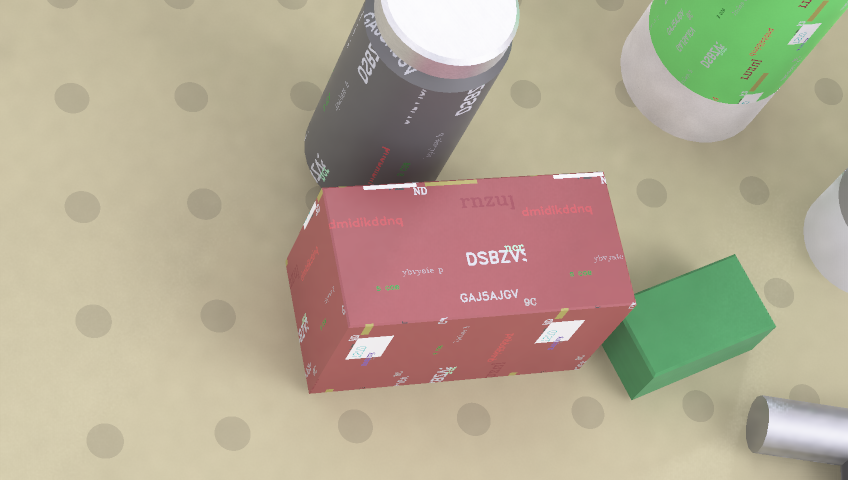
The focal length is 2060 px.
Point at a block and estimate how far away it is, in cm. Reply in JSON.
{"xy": [687, 327], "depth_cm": 94.6}
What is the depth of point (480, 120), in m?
1.001
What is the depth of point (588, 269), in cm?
89.1
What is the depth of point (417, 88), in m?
0.854
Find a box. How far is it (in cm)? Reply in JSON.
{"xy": [456, 280], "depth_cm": 87.1}
